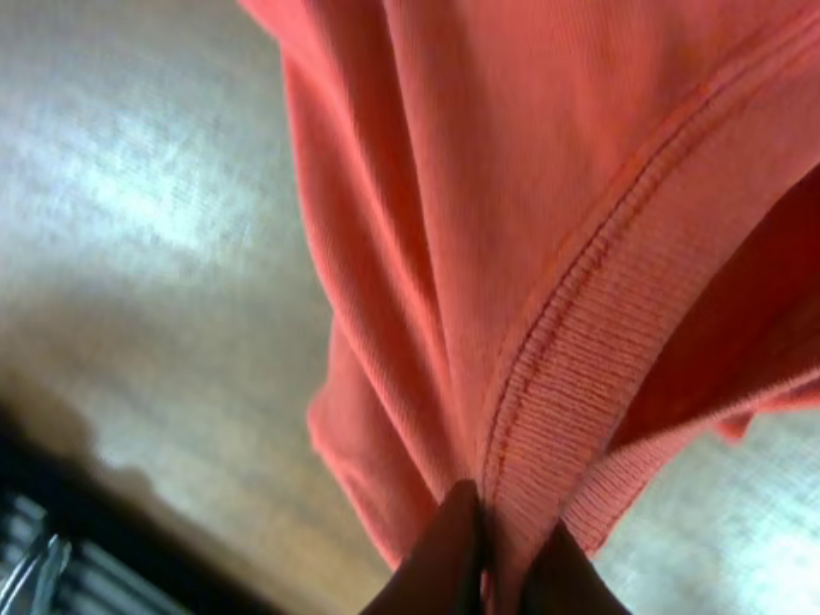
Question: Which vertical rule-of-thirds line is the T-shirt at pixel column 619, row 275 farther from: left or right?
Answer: left

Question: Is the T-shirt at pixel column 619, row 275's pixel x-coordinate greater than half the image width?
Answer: yes

